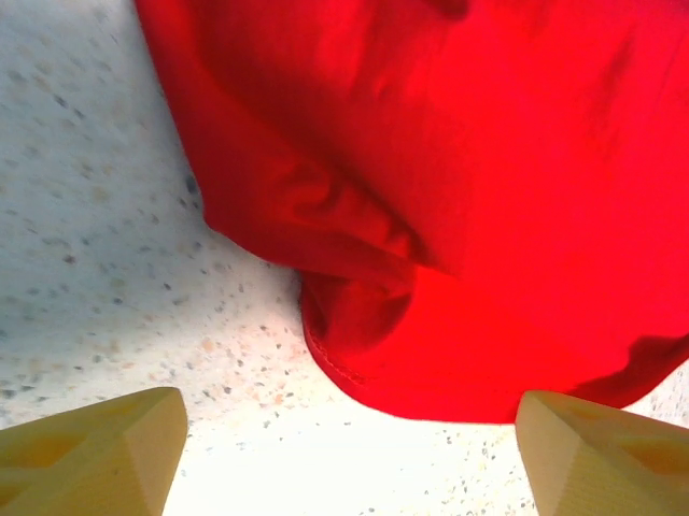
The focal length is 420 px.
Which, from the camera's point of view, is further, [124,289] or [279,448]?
[279,448]

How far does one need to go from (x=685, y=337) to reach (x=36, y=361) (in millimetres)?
303

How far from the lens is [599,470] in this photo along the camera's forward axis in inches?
2.56

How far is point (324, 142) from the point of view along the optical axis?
0.473 feet

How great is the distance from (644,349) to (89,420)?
25.8cm

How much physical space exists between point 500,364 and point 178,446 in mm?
138

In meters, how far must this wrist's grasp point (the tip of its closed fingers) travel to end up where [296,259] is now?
0.060

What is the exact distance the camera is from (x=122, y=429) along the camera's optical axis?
2.82 inches

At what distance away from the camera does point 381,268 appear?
154 mm

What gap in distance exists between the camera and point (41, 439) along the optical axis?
0.233 ft

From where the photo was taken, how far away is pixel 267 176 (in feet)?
0.452

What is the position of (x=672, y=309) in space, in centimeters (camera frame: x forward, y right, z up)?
(23.1, 18.3, -2.9)

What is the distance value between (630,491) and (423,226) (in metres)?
0.113

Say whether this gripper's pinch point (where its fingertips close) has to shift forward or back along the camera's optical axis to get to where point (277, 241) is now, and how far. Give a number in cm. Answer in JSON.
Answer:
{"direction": "forward", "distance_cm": 4.6}

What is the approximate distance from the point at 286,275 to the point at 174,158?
0.053 meters

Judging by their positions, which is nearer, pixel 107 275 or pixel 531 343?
pixel 107 275

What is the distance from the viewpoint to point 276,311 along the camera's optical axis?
0.146 metres

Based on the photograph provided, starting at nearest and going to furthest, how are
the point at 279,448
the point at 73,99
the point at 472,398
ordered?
the point at 73,99 → the point at 279,448 → the point at 472,398

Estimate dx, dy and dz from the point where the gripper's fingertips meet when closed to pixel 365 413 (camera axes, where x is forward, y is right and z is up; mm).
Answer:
(68, 7, -26)

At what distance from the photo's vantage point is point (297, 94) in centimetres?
13.8

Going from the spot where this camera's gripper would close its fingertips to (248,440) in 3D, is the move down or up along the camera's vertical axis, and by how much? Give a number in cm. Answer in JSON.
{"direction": "down", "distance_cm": 2.8}

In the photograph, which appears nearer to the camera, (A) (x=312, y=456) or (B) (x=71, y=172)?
(B) (x=71, y=172)

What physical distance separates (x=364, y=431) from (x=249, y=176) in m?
0.104

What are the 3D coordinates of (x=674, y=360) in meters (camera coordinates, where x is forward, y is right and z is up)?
(0.225, 0.179, -0.056)

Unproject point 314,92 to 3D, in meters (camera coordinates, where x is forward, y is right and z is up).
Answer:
(0.140, -0.010, 0.055)

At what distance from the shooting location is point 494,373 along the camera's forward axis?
0.597ft

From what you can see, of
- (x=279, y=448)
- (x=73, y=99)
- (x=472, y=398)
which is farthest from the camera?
(x=472, y=398)
